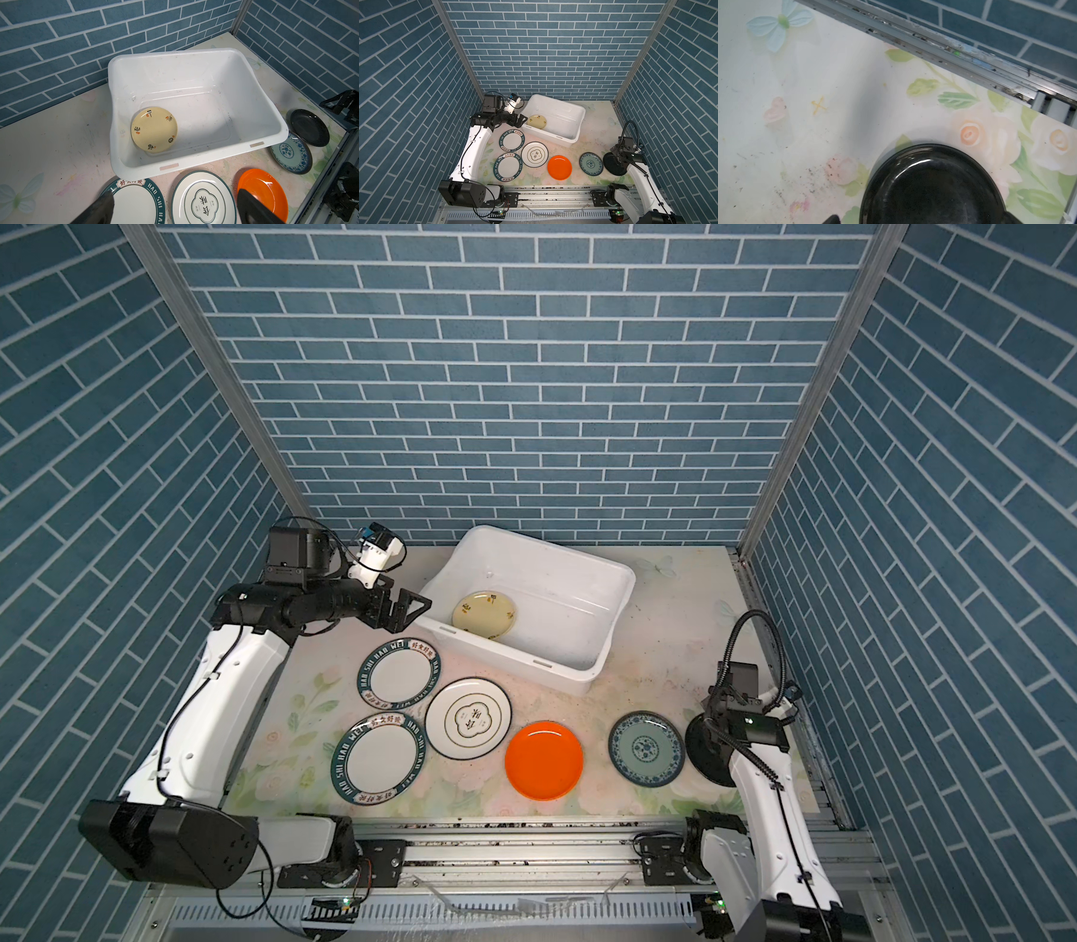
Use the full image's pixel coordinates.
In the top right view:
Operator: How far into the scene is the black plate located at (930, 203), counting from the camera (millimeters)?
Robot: ~170 millimeters
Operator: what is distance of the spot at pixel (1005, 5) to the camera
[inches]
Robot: ~7.3 inches
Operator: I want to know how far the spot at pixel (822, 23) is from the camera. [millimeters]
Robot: ~284 millimeters
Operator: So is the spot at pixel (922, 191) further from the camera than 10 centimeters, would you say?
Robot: yes
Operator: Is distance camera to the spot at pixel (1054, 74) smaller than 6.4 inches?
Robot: no
